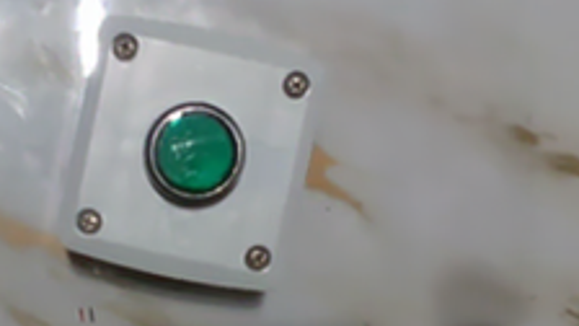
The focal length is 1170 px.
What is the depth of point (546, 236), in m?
0.43
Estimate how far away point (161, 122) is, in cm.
33.7
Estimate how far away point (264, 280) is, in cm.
35.1
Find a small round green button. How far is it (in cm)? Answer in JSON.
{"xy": [195, 153], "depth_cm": 34.0}
